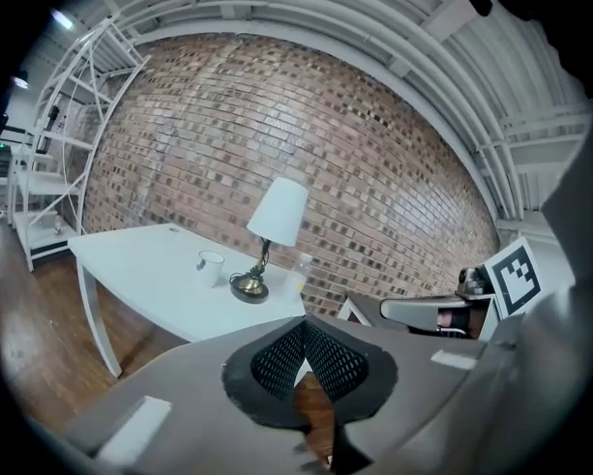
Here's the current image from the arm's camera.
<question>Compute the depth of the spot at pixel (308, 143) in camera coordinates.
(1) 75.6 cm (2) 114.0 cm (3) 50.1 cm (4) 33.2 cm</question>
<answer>(1)</answer>
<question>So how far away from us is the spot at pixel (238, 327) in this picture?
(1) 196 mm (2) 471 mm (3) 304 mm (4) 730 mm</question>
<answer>(3)</answer>
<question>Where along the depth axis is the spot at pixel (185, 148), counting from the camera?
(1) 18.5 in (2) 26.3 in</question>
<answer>(2)</answer>
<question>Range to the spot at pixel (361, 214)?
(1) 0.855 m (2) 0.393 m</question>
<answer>(1)</answer>
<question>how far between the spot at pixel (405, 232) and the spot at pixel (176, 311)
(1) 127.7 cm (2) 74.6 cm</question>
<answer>(1)</answer>
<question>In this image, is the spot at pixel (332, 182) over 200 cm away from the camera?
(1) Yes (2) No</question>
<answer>(2)</answer>
